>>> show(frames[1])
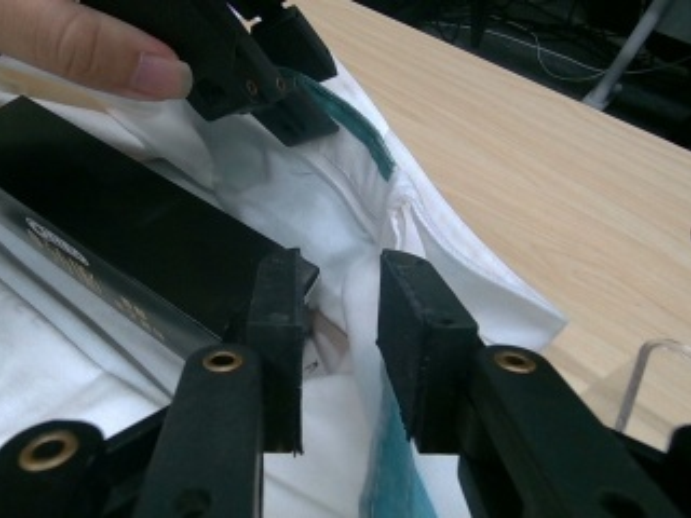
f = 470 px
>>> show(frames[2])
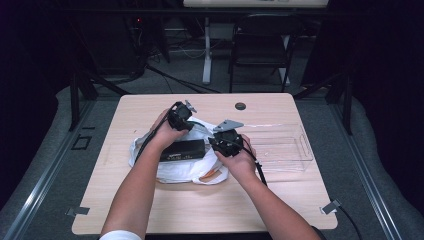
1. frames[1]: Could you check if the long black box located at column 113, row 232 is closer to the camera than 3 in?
no
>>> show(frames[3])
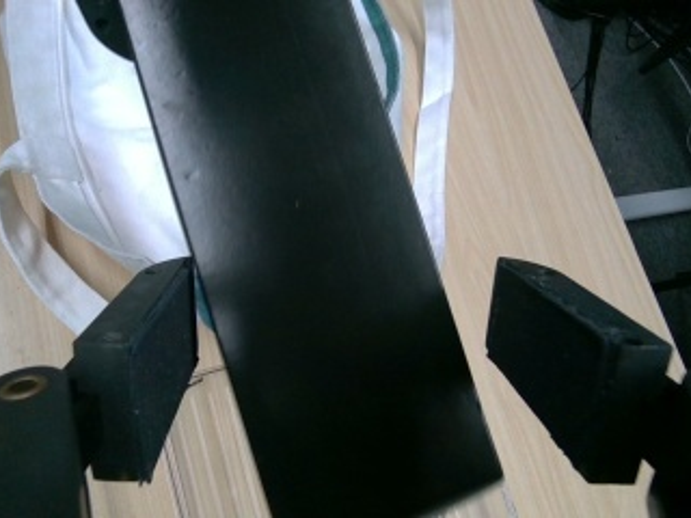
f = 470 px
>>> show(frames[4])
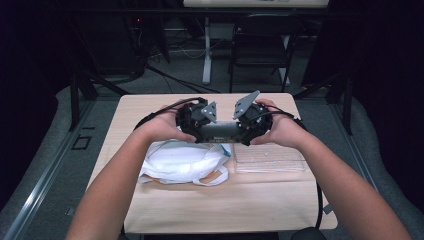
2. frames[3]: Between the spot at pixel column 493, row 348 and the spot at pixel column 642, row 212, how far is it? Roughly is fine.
60 in
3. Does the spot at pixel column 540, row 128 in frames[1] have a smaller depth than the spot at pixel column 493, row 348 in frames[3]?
no
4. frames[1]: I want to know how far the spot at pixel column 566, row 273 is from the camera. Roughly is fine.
11 in
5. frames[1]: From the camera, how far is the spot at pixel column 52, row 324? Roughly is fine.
8 in
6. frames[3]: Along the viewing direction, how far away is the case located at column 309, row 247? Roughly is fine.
3 in
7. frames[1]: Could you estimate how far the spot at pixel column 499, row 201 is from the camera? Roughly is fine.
12 in
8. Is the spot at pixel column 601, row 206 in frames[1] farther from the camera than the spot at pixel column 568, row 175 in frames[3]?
no
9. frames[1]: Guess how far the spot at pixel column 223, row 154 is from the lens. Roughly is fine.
9 in
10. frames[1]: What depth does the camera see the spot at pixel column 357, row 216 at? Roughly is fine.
8 in
